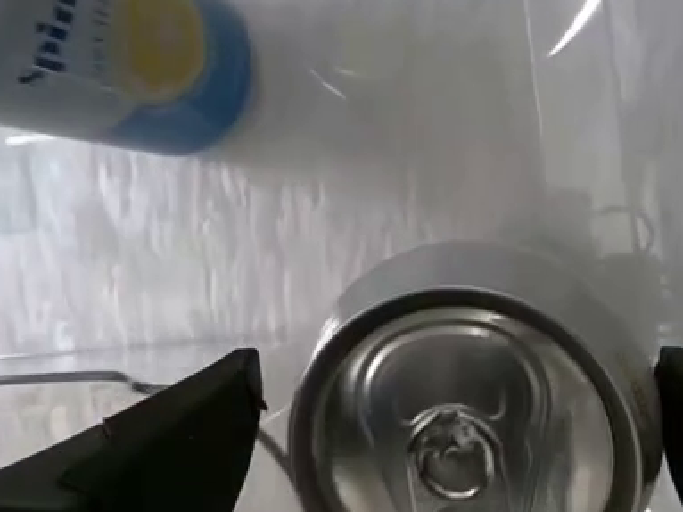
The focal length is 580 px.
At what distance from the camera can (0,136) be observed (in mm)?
277

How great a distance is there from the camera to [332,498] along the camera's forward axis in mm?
101

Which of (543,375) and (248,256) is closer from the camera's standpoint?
(543,375)

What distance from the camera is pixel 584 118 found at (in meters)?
0.194

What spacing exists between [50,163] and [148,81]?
0.382 feet

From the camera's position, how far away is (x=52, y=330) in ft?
0.900

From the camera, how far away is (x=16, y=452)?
28.6 cm

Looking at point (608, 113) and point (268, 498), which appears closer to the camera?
point (608, 113)

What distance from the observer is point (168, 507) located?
75 millimetres

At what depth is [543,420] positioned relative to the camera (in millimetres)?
86

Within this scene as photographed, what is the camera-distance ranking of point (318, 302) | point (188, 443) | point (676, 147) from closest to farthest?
1. point (188, 443)
2. point (676, 147)
3. point (318, 302)

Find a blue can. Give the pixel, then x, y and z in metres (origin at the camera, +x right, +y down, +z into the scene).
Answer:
[460,421], at (0.019, 0.027, 0.090)

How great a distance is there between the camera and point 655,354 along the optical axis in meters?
0.190

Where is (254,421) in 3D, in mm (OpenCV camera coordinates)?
(-15, 30, 105)

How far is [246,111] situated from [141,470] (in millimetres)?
186

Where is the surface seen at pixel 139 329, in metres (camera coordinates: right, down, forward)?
(-0.086, 0.032, 0.259)
